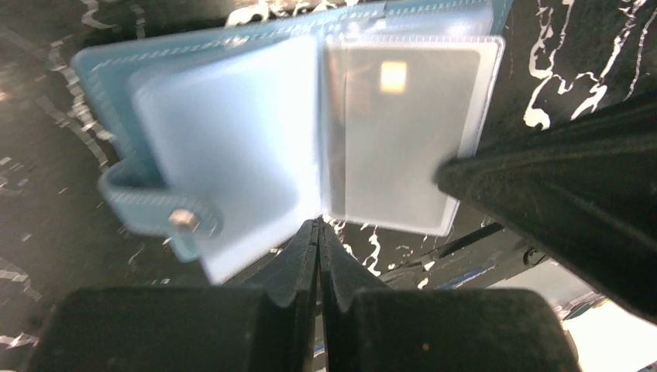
Query: Please report the distance between the lens and the spot at pixel [438, 52].
Result: 11 cm
Query: What is the distance between the camera and the spot at pixel [324, 67]?
Result: 12 cm
Query: Answer this for the image: the spot at pixel [578, 140] closer to the camera than the spot at pixel [62, 216]?
Result: yes
Query: distance camera the spot at pixel [609, 122]
Result: 10 cm
Query: The spot at pixel [329, 46]: less than 6 cm from camera?
Result: no
Query: What is the depth value of the spot at pixel [462, 169]?
Result: 13 cm
